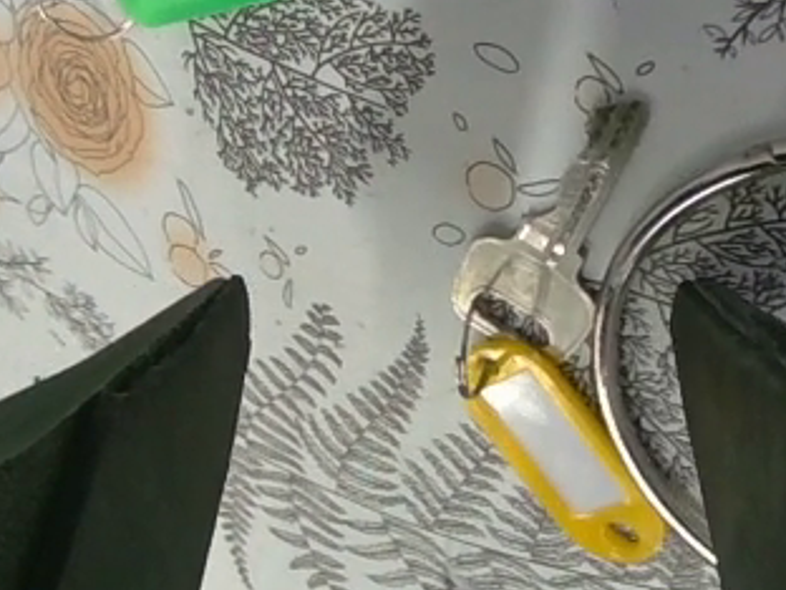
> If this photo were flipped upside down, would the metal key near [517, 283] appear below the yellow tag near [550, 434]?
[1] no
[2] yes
2
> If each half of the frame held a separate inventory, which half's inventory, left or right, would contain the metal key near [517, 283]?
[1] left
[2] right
2
